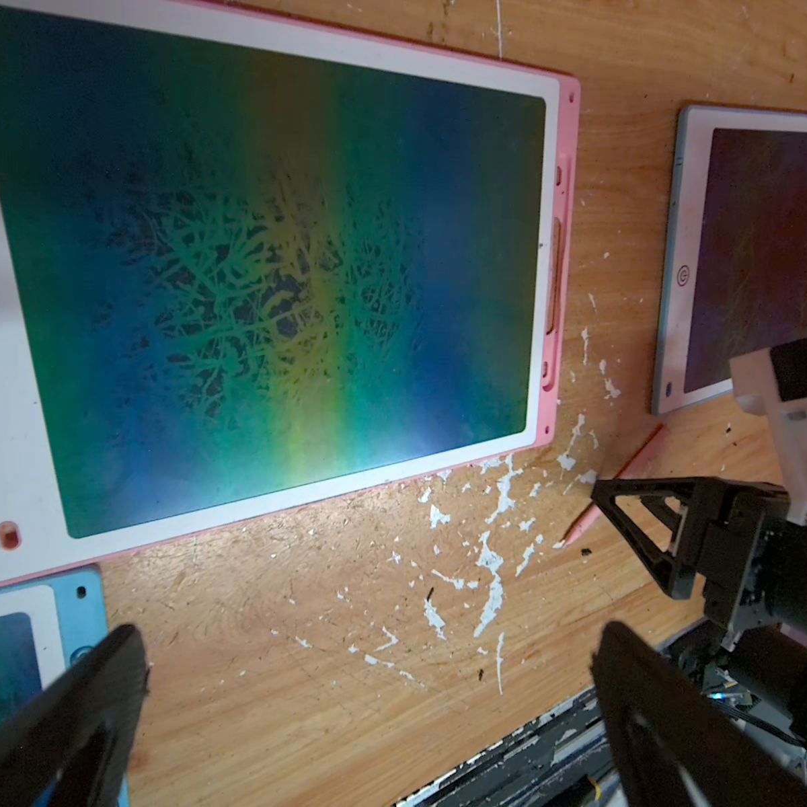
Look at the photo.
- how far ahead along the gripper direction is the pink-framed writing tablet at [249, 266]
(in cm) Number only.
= 12.3
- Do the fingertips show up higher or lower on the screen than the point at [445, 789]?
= higher
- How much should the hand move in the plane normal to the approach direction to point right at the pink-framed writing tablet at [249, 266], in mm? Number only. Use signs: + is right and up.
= (-48, 48)
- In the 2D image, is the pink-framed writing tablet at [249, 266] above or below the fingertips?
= above
